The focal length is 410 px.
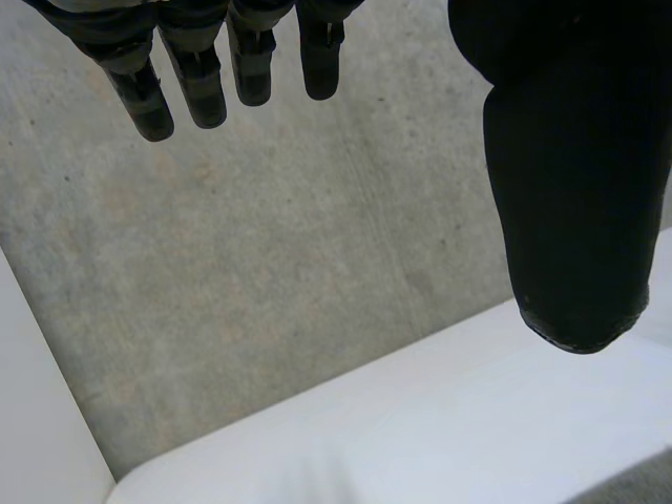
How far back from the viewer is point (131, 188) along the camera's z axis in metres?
0.649

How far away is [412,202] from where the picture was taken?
2.417 feet

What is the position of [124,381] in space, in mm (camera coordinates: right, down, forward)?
(-348, 206, 669)

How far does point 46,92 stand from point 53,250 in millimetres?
239

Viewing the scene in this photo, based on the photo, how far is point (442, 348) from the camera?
68.0cm

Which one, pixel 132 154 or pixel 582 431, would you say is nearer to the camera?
pixel 582 431

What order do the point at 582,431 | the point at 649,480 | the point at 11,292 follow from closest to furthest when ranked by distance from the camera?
the point at 649,480 < the point at 582,431 < the point at 11,292

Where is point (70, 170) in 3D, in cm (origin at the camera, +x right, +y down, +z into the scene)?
(-41.1, -13.1, 63.1)

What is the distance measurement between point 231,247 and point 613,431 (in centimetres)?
55.9

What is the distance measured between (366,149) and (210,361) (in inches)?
17.71

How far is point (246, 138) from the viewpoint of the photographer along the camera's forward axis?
67.7 centimetres

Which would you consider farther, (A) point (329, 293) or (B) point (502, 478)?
(A) point (329, 293)

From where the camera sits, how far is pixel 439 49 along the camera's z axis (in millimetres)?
725

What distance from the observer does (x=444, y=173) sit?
0.744 meters

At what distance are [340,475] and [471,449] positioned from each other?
14.4 cm

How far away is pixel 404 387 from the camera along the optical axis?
0.595 metres

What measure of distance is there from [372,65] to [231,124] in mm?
261

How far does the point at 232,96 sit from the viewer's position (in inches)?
26.17

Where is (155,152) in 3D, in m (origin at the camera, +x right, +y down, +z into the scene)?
(-0.288, -0.163, 0.652)

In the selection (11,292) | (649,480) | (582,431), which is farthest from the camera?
(11,292)

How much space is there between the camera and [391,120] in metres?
0.719

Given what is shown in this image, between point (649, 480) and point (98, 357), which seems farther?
point (98, 357)

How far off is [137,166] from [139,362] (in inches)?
12.51
